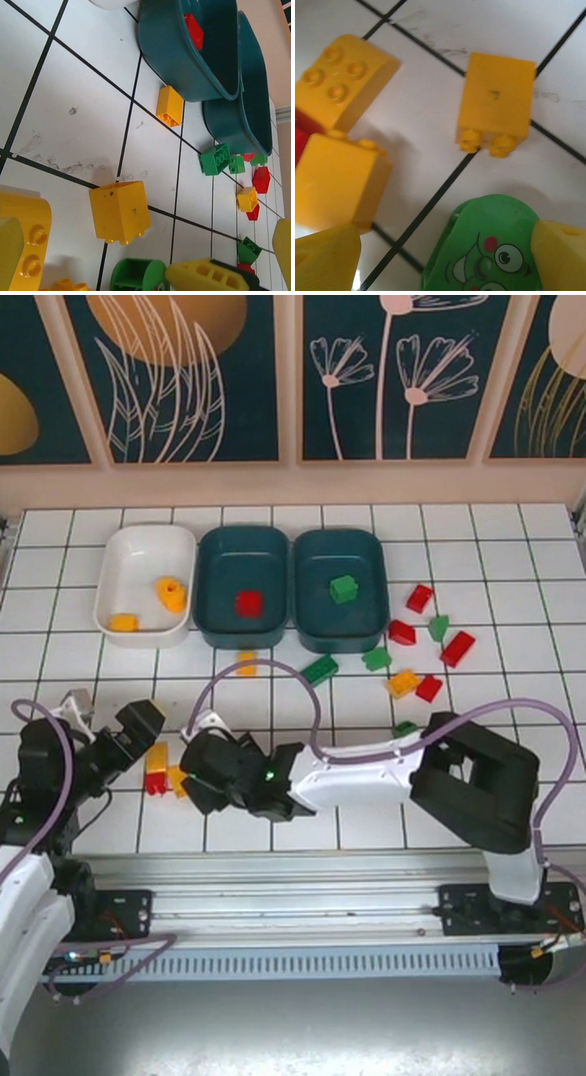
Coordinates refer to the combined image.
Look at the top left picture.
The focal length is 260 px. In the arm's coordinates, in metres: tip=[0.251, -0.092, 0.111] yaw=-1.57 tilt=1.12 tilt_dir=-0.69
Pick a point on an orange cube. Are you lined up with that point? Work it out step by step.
Orange cube: pixel (120, 211)
Spot straight below the gripper: (28, 226)
Error right in the picture ≈ 0.062 m
Error up in the picture ≈ 0.010 m
Picture right, in the arm's axes = (cos(yaw), sin(yaw)) = (cos(-1.57), sin(-1.57)) = (0.001, -1.000)
Picture up, in the arm's axes = (-sin(yaw), cos(yaw)) = (1.000, 0.001)
Move = error right × picture right + error up × picture up = 0.062 × (0.001, -1.000) + 0.010 × (1.000, 0.001) = (0.010, -0.062) m
New position = tip + move = (0.251, -0.092) + (0.010, -0.062) = (0.261, -0.154) m
Length of the move = √(0.010² + (-0.062)²) = 0.063 m
Lined up (within 0.02 m)? 0.063 ≥ 0.02, so no
